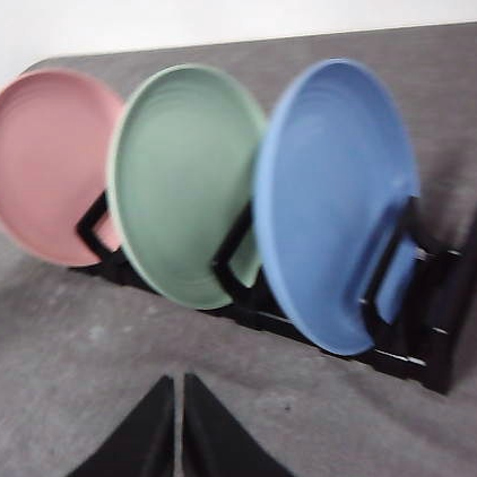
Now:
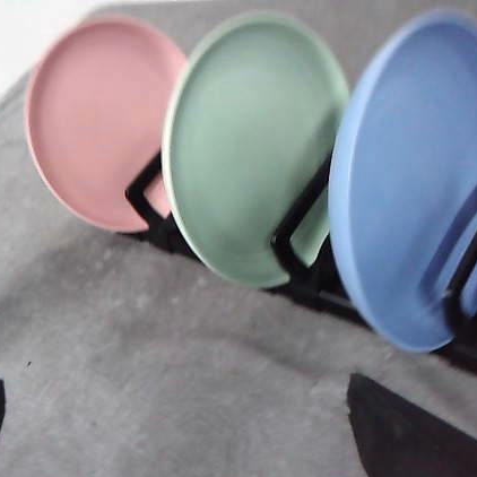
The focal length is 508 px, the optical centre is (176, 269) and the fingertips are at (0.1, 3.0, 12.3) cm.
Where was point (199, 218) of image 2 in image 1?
[147, 246]
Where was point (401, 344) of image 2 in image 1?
[330, 349]
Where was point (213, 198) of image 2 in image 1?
[157, 228]
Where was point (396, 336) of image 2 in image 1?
[325, 342]
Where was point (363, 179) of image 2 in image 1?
[285, 203]
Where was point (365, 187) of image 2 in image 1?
[288, 210]
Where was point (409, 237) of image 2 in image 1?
[330, 255]
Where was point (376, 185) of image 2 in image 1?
[297, 209]
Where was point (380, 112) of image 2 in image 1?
[294, 144]
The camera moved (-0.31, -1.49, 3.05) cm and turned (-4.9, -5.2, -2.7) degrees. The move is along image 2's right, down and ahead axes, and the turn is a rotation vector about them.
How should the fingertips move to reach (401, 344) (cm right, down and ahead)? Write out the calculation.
Match in image 1: (330, 349)
Lens distortion: small
Corrected for the turn = (330, 349) rotated by (4.9, 5.2, 2.7) degrees = (377, 315)
Shift in y = 315 - 344 = -29 px
Pixels from centre = 315 - 269 = 46 px
Depth = (focal length * move down - pixels from centre * move ahead) / shift = (508 * (-1.49) - 46 * 3.05) / (-29) = (-756.92 - 140.3) / (-29) = -897.22 / (-29) = 30.9 cm
Right of the camera = (x - centre x) * depth / focal length = (401 - 176) * 30.9 / 508 = 13.7 cm
Down from the camera = (y - centre y) * depth / focal length = (344 - 269) * 30.9 / 508 = 4.6 cm
Offset = (right, down, depth) - fingertips = (13.7, 4.6, 30.9) - (0.1, 3.0, 12.3) = (13.6, 1.6, 18.6) cm
Would closing now pinch that exact spot? no
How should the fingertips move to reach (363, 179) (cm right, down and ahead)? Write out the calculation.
Match in image 1: (285, 203)
Lens distortion: small
Corrected for the turn = (285, 203) rotated by (4.9, 5.2, 2.7) degrees = (341, 163)
Shift in x = 341 - 363 = -22 px
Pixels from centre = 341 - 176 = 165 px
Depth = (focal length * move right - pixels from centre * move ahead) / shift = (508 * (-0.31) - 165 * 3.05) / (-22) = (-157.48 - 503.25) / (-22) = -660.73 / (-22) = 30.0 cm
Right of the camera = (x - centre x) * depth / focal length = (363 - 176) * 30.0 / 508 = 11.0 cm
Down from the camera = (y - centre y) * depth / focal length = (179 - 269) * 30.0 / 508 = -5.3 cm
Offset = (right, down, depth) - fingertips = (11.0, -5.3, 30.0) - (0.1, 3.0, 12.3) = (10.9, -8.3, 17.7) cm
Would closing now pinch that exact spot? no
